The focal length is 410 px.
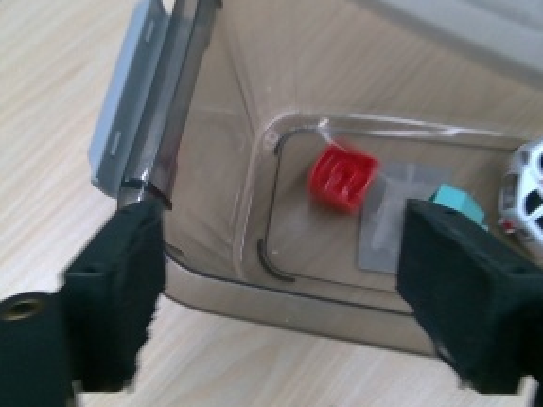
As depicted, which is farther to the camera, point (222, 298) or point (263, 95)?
point (263, 95)

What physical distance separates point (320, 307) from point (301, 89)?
0.205m

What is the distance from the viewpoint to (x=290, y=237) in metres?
0.254

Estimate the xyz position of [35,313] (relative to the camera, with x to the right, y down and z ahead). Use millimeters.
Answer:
(-39, 18, 64)

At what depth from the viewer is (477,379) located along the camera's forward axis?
0.246ft

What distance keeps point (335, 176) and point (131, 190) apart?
0.144 m

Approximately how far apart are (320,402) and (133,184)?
0.538 ft

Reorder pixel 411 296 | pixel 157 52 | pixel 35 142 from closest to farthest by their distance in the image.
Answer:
1. pixel 411 296
2. pixel 157 52
3. pixel 35 142

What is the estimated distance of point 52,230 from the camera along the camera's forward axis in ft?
0.873

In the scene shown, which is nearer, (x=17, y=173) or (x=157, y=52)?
(x=157, y=52)

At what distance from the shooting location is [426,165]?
26.4 cm

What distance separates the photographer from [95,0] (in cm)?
33.1

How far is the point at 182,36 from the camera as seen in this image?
0.510 ft

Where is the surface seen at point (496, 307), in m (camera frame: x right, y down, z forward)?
(0.038, 0.018, 0.071)

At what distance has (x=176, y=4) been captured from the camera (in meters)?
0.162

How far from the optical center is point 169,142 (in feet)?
0.476

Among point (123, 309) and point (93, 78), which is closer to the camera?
point (123, 309)

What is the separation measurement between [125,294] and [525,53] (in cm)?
30.3

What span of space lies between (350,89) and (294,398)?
0.656ft

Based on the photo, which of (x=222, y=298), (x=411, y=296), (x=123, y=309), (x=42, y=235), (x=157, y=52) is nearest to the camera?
(x=123, y=309)

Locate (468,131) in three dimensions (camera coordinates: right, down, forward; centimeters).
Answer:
(12.5, -4.6, 26.9)

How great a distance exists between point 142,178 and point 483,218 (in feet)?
0.676

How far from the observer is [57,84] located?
1.002 ft
